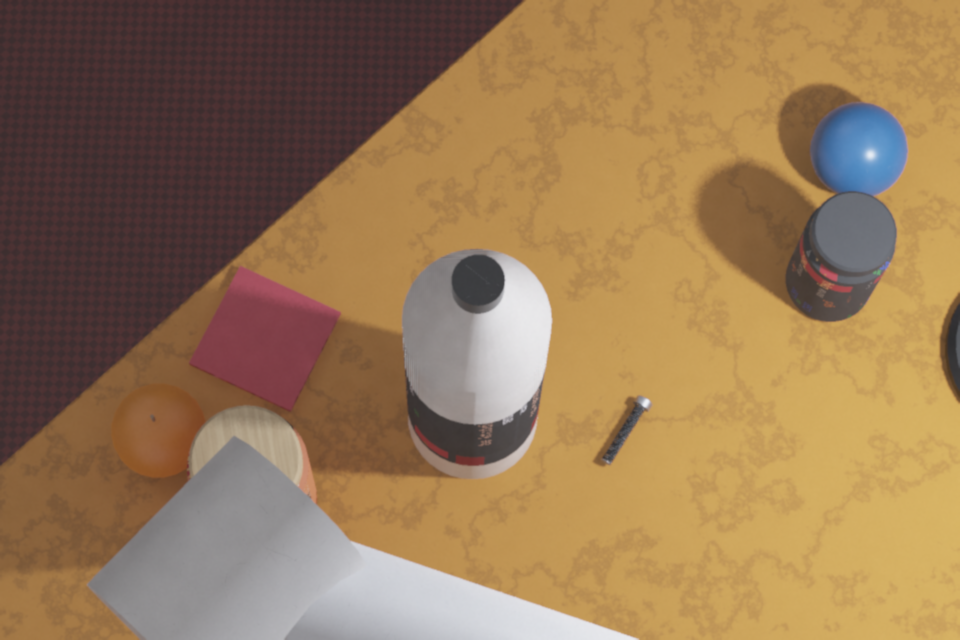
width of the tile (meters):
0.08
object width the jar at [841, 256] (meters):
0.06
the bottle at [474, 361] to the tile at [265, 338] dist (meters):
0.30
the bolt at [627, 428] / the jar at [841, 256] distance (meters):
0.19
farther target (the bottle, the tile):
tile
